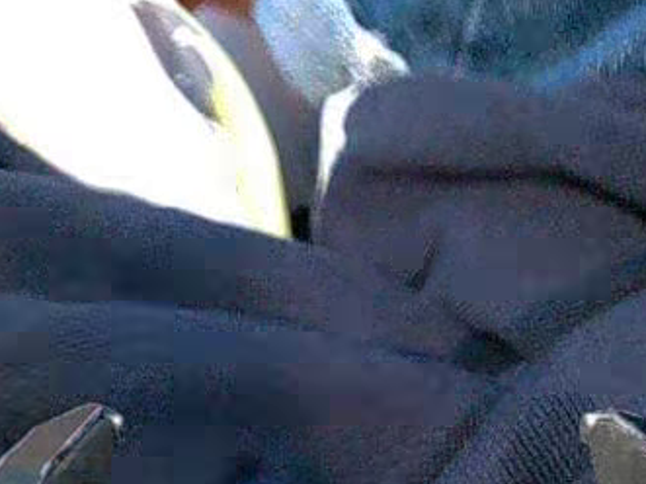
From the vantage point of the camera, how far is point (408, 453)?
132mm

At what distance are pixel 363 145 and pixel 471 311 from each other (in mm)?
51

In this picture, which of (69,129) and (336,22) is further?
(336,22)

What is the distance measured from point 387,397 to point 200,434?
0.033 metres

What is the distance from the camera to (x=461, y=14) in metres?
0.221

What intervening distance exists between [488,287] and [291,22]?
0.532 ft

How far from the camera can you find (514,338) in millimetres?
162

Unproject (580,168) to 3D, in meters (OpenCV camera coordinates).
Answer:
(0.051, -0.014, 0.162)

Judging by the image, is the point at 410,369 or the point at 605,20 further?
the point at 605,20

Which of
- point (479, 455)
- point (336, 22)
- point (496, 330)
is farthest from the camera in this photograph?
point (336, 22)

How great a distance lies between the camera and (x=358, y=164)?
0.641 feet

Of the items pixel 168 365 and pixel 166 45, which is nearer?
pixel 168 365

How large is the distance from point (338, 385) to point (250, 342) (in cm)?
1.7

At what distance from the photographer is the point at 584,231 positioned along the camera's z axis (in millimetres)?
164

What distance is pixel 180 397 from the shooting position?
0.430 feet

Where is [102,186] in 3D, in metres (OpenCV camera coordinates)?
(-0.049, -0.012, 0.179)

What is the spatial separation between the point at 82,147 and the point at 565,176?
104 mm

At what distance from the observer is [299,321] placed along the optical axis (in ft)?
0.528

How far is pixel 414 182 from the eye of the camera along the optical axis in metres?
0.187

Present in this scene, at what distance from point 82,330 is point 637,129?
4.36 inches

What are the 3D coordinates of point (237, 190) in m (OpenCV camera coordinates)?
(-0.022, -0.013, 0.202)

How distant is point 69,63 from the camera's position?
179 mm

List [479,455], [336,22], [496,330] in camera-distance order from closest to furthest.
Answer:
[479,455] → [496,330] → [336,22]
